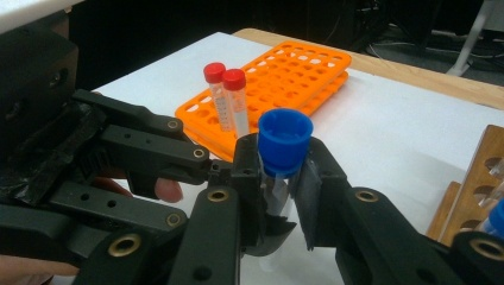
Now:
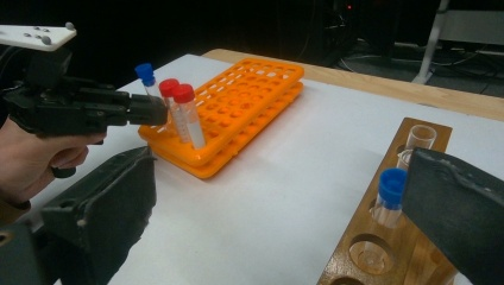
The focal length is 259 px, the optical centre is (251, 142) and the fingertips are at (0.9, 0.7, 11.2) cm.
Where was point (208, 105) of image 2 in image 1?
[248, 90]
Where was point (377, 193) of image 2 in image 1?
[479, 217]
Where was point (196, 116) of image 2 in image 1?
[244, 105]
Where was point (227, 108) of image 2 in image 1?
[269, 96]
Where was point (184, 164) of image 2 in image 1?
[223, 153]
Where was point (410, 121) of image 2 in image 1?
[497, 130]
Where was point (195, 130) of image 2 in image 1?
[240, 119]
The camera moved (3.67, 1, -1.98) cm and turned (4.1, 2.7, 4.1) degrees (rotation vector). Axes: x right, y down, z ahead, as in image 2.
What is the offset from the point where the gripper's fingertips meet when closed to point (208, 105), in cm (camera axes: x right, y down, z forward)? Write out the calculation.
In image 1: (248, 90)
Lens distortion: small
With the camera's turn undone = (248, 90) rotated by (-4.1, -2.7, -4.1) degrees = (233, 110)
Shift in x = 233 - 208 = 25 px
Pixels from centre = 233 - 251 = -18 px
Depth = (focal length · move right - pixels from centre · move ahead) / shift = (259 · 3.67 - (-18) · (-1.98)) / 25 = (950.53 - 35.64) / 25 = 914.89 / 25 = 36.6 cm
Right of the camera = (x - centre x) · depth / focal length = (208 - 251) · 36.6 / 259 = -6.1 cm
Down from the camera = (y - centre y) · depth / focal length = (105 - 142) · 36.6 / 259 = -5.2 cm
Offset = (right, down, depth) - fingertips = (-6.1, -5.2, 36.6) - (0.9, 0.7, 11.2) = (-7.0, -5.9, 25.4) cm
Between the fingers? no
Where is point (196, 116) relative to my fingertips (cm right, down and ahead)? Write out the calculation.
In image 1: (244, 105)
Lens distortion: small
With the camera's turn undone = (244, 105) rotated by (-4.1, -2.7, -4.1) degrees = (230, 125)
Shift in x = 230 - 196 = 34 px
Pixels from centre = 230 - 251 = -21 px
Depth = (focal length · move right - pixels from centre · move ahead) / shift = (259 · 3.67 - (-21) · (-1.98)) / 34 = (950.53 - 41.58) / 34 = 908.95 / 34 = 26.7 cm
Right of the camera = (x - centre x) · depth / focal length = (196 - 251) · 26.7 / 259 = -5.7 cm
Down from the camera = (y - centre y) · depth / focal length = (116 - 142) · 26.7 / 259 = -2.7 cm
Offset = (right, down, depth) - fingertips = (-5.7, -2.7, 26.7) - (0.9, 0.7, 11.2) = (-6.6, -3.4, 15.5) cm
Between the fingers? no
